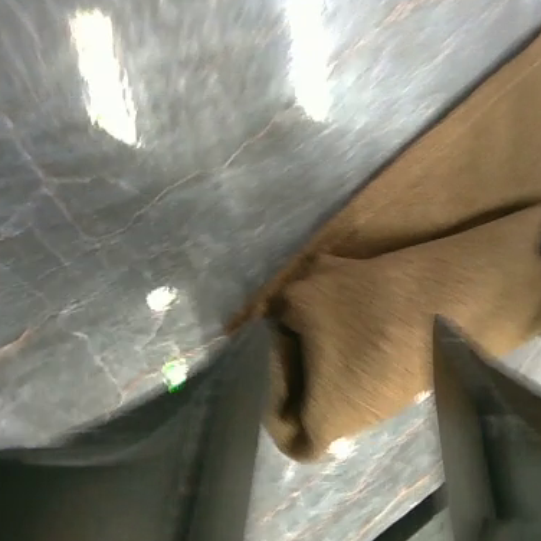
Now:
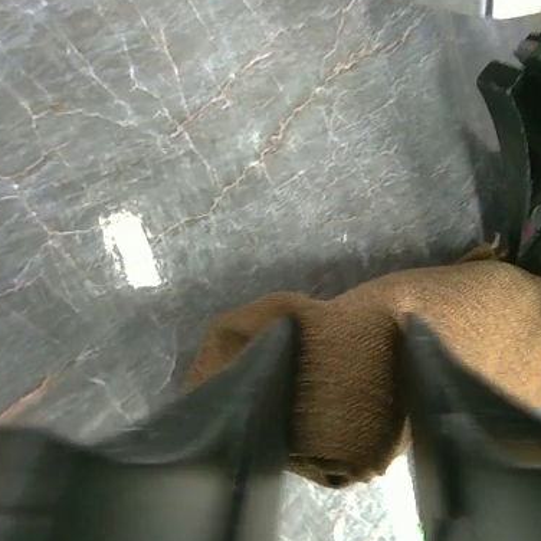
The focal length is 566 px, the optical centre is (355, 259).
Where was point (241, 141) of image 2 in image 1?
[274, 92]
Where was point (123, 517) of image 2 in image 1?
on the gripper
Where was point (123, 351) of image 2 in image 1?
[110, 306]
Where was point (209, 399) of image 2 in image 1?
on the gripper
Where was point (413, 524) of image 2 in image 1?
[356, 464]
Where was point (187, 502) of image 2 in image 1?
on the gripper
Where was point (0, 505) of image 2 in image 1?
on the gripper
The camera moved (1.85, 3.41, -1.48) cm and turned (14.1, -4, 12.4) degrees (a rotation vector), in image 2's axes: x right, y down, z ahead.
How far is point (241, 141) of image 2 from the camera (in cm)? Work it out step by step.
In image 1: (274, 92)
Lens distortion: small
With the camera's turn undone = (274, 92) rotated by (-14.1, 4, -12.4) degrees = (298, 252)
Disparity in y = 252 - 141 = 111 px
Pixels from centre = 252 - 259 = -7 px
Depth = (focal length * move down - pixels from centre * move ahead) / disparity = (566 * 3.41 - (-7) * (-1.48)) / 111 = (1930.06 - 10.36) / 111 = 1919.7 / 111 = 17.3 cm
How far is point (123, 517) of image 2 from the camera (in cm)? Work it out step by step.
In image 1: it moves with the camera, so can't triangulate
Estimated depth ~ 4.7 cm
